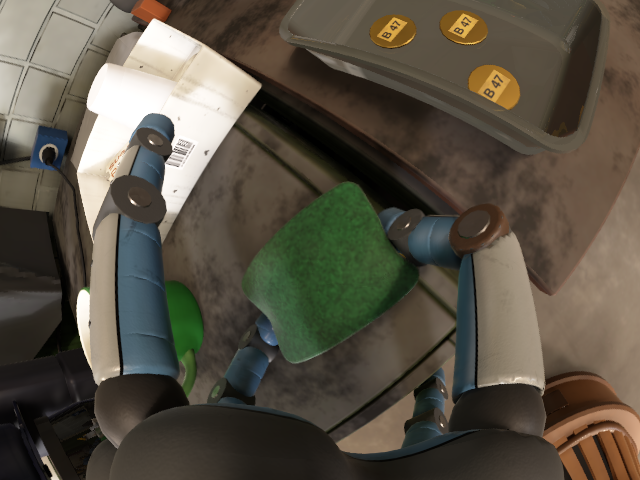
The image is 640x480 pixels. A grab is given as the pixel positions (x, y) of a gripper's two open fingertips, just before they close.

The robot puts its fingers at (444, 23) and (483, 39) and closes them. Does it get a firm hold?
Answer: No

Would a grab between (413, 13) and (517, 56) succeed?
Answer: Yes

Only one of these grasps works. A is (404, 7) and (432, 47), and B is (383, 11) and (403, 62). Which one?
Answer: B

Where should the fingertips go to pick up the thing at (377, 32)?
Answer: [[374, 18], [416, 53]]

